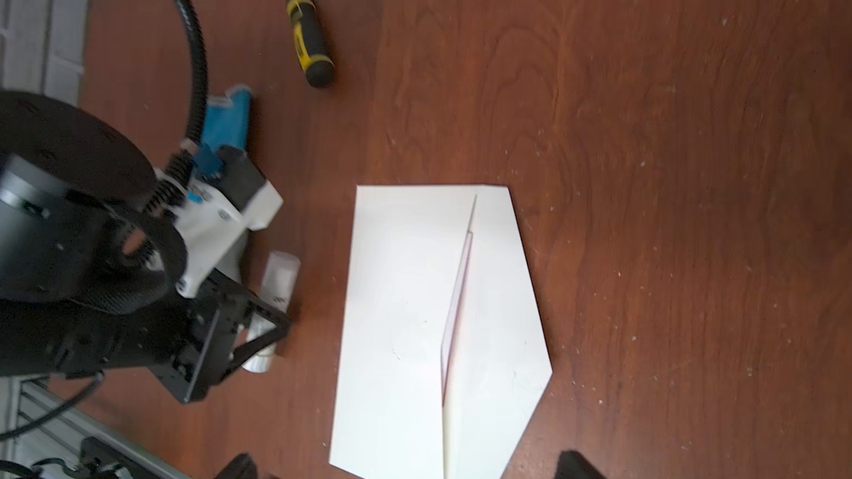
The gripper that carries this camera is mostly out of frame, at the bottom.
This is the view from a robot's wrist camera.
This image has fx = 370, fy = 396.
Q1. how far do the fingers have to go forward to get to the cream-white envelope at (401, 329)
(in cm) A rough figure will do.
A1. 17cm

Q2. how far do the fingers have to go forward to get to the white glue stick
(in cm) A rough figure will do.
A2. 22cm

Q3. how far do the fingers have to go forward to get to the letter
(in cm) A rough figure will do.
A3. 16cm

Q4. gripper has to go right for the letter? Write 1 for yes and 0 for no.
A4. 1

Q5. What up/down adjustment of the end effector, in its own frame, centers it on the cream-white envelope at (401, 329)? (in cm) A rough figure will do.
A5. down by 9cm

